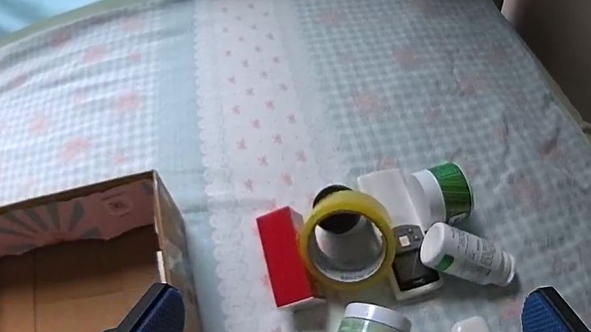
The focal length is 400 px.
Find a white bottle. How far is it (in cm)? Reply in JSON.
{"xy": [466, 256], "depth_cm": 40.6}
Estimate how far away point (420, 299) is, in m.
0.431
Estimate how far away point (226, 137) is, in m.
0.518
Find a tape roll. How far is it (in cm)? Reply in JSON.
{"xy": [349, 248], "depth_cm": 45.6}
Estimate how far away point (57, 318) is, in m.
0.359
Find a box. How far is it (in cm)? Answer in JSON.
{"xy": [62, 271], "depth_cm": 39.0}
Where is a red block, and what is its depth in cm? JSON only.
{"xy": [287, 258], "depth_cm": 40.6}
